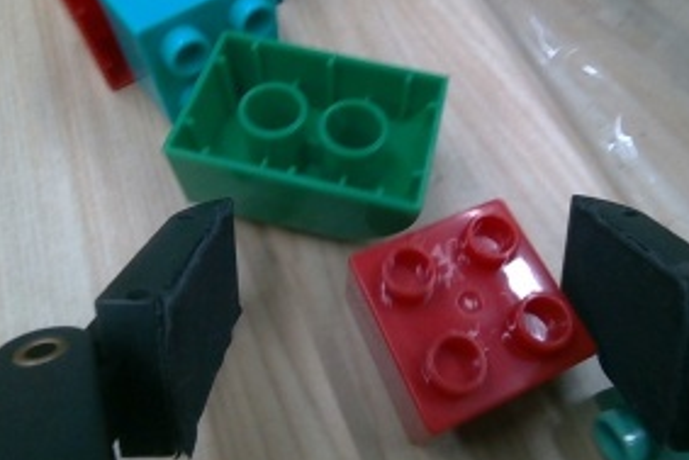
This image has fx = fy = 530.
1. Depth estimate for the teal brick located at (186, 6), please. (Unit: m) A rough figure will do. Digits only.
0.10
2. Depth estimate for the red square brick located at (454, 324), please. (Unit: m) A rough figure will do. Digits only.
0.09
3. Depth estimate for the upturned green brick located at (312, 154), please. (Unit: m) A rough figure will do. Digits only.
0.11
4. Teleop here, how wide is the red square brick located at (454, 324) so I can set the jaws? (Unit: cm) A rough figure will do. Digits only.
3
